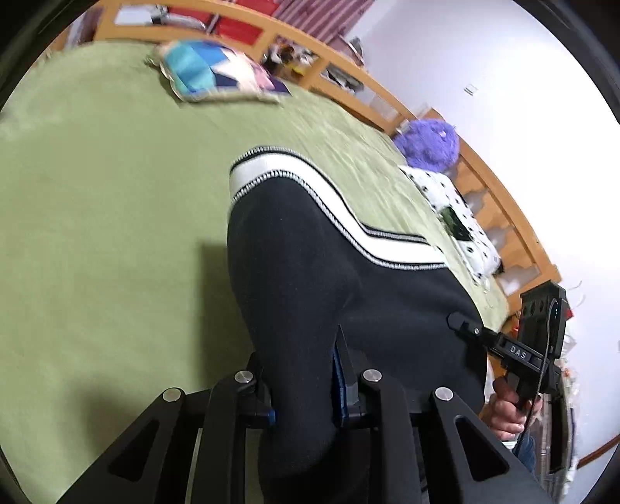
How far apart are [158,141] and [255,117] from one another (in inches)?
10.88

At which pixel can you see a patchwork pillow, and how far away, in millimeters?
(217, 74), 358 millimeters

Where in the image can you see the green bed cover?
(97, 233)

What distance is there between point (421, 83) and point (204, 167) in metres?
1.855

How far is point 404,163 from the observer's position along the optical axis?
1130mm

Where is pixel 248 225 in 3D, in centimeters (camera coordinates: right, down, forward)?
(-3.1, -2.4, 12.4)

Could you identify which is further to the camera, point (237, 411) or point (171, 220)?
point (171, 220)

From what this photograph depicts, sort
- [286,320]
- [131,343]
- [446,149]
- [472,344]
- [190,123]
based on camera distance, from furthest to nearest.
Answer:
[446,149] → [190,123] → [472,344] → [131,343] → [286,320]

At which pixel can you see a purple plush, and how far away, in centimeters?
[430, 144], 107.0 centimeters

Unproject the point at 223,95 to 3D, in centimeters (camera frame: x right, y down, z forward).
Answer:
(-18.6, -38.8, 40.6)

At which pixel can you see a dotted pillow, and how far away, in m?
[446, 194], 1.021 m

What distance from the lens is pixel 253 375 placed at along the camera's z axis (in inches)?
3.11

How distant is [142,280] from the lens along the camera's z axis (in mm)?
175

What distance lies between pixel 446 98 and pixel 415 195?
1030 millimetres

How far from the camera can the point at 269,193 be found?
132mm

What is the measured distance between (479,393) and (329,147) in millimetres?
648

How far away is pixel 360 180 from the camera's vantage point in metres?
0.580

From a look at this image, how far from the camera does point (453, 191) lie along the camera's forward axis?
43.10 inches

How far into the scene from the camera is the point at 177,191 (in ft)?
0.808

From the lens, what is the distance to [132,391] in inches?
4.91

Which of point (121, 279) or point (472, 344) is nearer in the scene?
point (121, 279)
